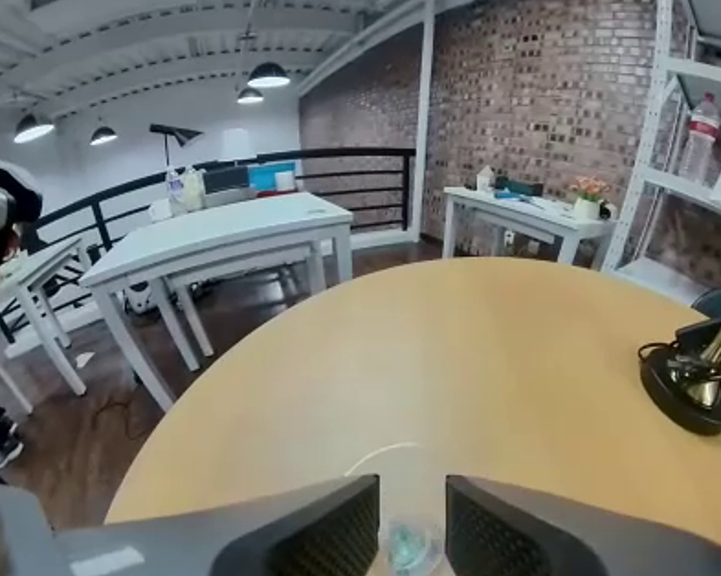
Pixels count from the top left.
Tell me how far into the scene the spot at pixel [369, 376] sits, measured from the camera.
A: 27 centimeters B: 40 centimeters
A
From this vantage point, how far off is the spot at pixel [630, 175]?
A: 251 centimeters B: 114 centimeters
B
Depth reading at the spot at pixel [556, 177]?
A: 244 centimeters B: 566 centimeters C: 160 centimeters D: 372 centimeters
C
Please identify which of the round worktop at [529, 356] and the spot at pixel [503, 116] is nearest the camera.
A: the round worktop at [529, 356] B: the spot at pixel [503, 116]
A
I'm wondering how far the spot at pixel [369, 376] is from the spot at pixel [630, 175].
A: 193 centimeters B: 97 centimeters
A
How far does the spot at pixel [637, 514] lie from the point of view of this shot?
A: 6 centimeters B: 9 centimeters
B
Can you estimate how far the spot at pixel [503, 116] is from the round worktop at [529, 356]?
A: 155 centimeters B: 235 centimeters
B
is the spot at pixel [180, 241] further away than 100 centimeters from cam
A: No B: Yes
A
